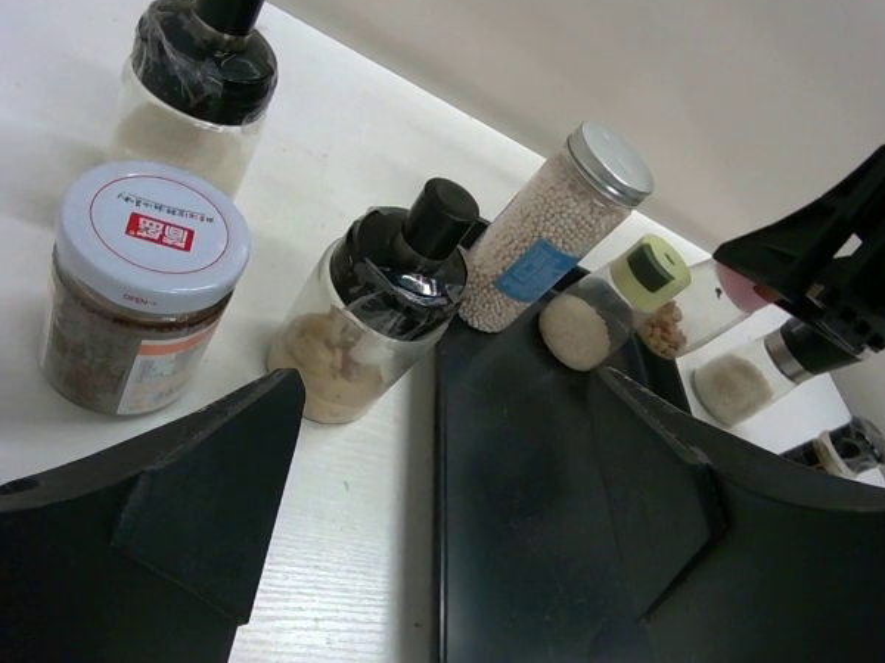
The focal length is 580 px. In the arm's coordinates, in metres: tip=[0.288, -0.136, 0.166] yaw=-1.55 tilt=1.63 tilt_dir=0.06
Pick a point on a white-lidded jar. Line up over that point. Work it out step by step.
White-lidded jar: at (152, 242)
Where the gripper would land: (244, 565)
Offset right in the picture ≈ -0.082 m
Offset up in the picture ≈ 0.062 m
Picture right, in the arm's axes = (cos(yaw), sin(yaw)) = (cos(-1.55), sin(-1.55)) = (0.021, -1.000)
Picture up, in the arm's axes = (-sin(yaw), cos(yaw)) = (1.000, 0.021)
Move = offset right × picture right + offset up × picture up = -0.082 × (0.021, -1.000) + 0.062 × (1.000, 0.021) = (0.060, 0.083) m
Target = tip + move = (0.288, -0.136) + (0.060, 0.083) = (0.348, -0.053) m
Length of the move = √(0.060² + 0.083²) = 0.102 m
Lined up to begin with (within 0.02 m)? 0.102 ≥ 0.02, so no
